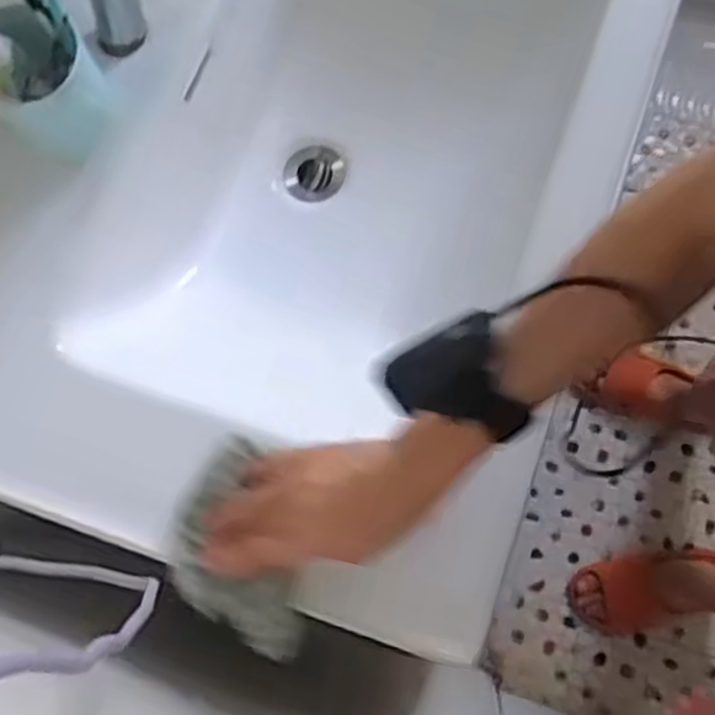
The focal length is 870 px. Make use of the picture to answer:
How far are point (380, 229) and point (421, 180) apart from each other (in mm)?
75

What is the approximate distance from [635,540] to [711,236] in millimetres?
999

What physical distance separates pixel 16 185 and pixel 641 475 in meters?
1.041

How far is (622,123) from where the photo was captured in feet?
2.794

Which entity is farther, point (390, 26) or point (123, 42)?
point (390, 26)

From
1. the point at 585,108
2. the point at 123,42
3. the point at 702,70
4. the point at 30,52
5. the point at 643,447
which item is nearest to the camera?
the point at 30,52

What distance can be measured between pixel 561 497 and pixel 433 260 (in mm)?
618

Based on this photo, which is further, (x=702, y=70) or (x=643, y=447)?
(x=702, y=70)

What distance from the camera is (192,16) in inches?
29.22

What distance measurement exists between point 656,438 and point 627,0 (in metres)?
0.789

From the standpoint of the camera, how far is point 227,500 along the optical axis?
1.909ft

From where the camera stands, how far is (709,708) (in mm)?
497

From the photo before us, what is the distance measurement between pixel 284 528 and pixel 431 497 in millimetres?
92

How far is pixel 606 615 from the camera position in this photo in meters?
1.301

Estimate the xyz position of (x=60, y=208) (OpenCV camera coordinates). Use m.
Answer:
(-0.222, -0.114, 0.669)

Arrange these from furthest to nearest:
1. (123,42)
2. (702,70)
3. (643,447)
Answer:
(702,70) > (643,447) > (123,42)

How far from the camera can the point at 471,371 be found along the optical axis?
1.566 feet

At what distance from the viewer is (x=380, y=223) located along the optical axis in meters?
0.867

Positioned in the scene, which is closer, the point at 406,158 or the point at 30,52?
the point at 30,52

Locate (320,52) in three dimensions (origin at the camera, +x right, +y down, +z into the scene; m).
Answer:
(-0.038, -0.319, 0.885)

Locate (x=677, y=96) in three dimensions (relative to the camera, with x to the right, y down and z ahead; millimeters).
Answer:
(609, -495, 1559)

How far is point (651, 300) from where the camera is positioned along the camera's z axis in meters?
0.450

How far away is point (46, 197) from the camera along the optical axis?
66.1cm
